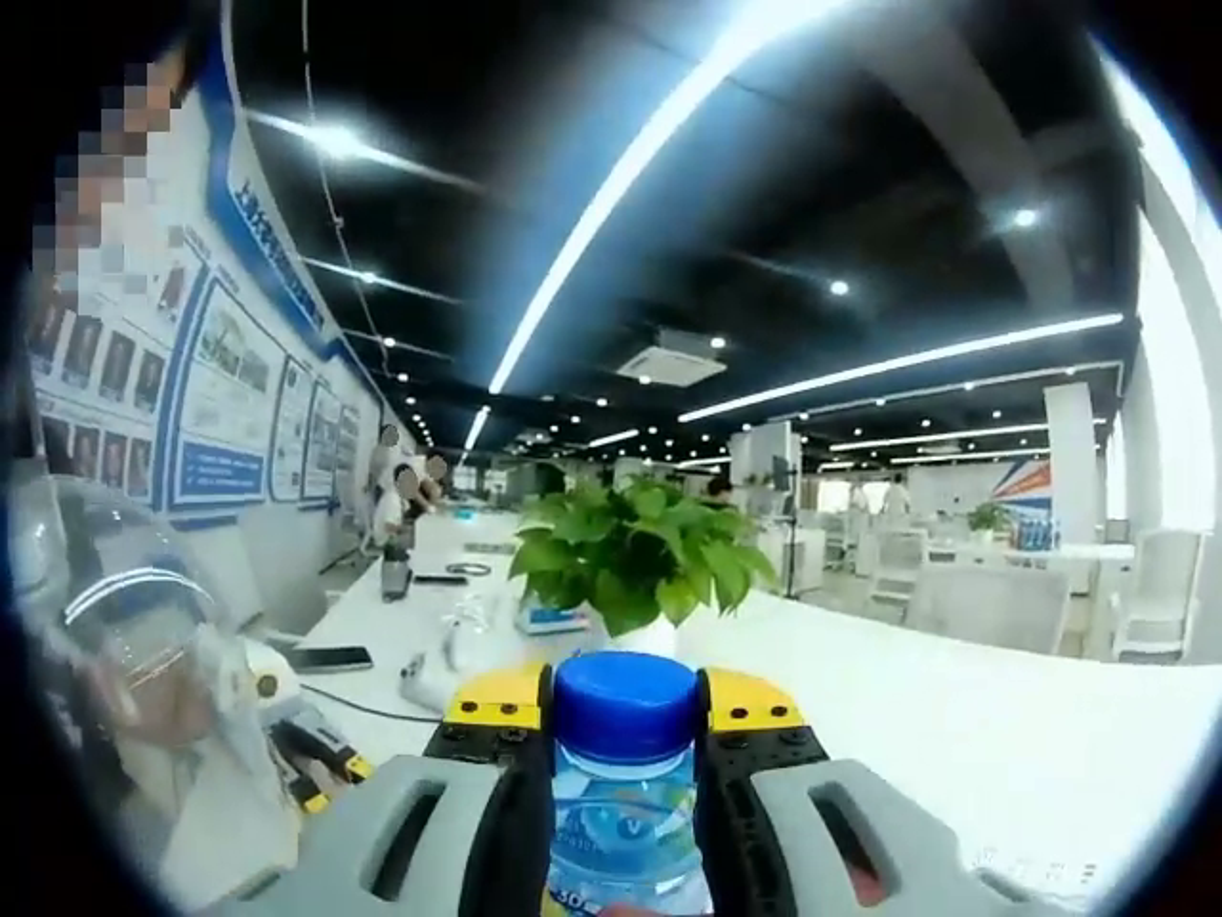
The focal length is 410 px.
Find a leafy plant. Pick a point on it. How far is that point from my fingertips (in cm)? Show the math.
Where the fingertips would meet: pixel (660, 634), depth ≈ 12.8 cm
Leafy plant: pixel (631, 553), depth ≈ 50.4 cm
Forward = object depth - fingertip depth = 50.4 - 12.8 = 37.6 cm
Right of the fingertips ≈ -0.7 cm
Down from the fingertips ≈ 5.0 cm
Straight-line distance = √(forward² + right² + down²) = √(37.6² + (-0.7)² + 5.0²) = 37.9 cm
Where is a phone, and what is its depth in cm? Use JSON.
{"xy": [329, 660], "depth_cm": 42.3}
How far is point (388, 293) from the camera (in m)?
3.155
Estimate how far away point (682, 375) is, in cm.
424.8
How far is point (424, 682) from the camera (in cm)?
40.3
